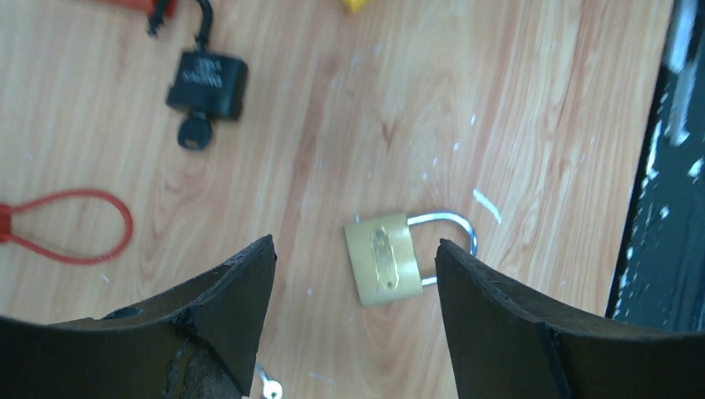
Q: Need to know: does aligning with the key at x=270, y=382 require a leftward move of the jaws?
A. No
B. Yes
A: B
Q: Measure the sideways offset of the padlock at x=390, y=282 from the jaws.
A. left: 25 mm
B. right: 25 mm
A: B
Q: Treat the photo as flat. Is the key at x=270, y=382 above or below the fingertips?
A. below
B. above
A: A
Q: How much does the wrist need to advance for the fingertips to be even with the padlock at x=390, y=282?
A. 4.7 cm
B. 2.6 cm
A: A
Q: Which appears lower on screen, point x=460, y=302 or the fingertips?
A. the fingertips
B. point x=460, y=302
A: B
